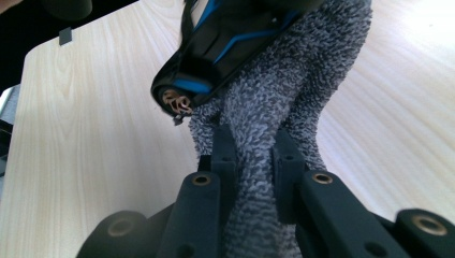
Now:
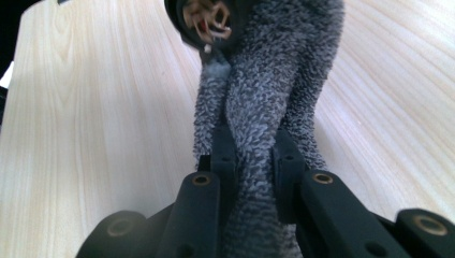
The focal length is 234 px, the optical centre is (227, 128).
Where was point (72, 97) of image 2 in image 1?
[74, 130]
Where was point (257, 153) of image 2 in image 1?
moved
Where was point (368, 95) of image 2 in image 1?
[325, 124]
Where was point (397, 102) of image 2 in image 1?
[347, 130]
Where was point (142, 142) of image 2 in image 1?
[137, 169]
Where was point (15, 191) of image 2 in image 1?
[21, 218]
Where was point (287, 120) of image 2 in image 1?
moved
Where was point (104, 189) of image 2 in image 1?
[104, 212]
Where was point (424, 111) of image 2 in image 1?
[367, 137]
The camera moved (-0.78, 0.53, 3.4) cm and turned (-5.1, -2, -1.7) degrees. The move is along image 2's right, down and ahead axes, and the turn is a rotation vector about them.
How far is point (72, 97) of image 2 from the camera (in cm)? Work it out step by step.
In image 1: (74, 130)
Lens distortion: small
Without the rotation = (74, 130) rotated by (5.1, 2, 1.7) degrees = (85, 105)
Disparity in x = 85 - 72 = 13 px
Pixels from centre = 85 - 227 = -142 px
Depth = (focal length · move right - pixels from centre · move ahead) / disparity = (234 · (-0.78) - (-142) · 3.4) / 13 = (-182.52 - (-482.8)) / 13 = 300.28 / 13 = 23.1 cm
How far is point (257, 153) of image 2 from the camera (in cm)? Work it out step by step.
In image 1: it moved, so can't triangulate
Estimated depth ≈ 8.4 cm
